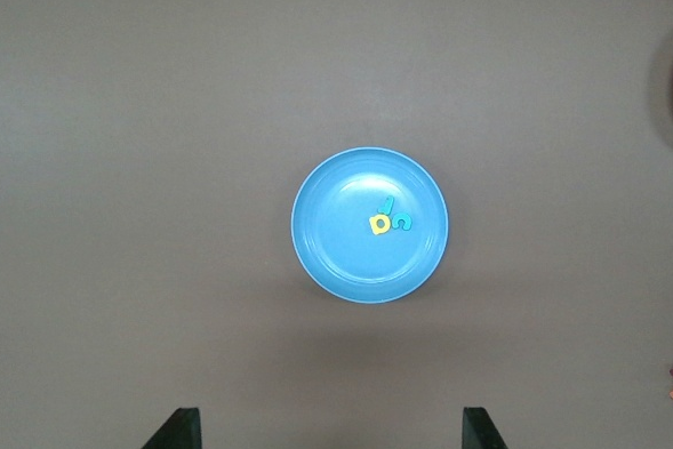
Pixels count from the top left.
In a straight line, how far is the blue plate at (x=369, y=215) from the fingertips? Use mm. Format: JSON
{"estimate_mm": 421}
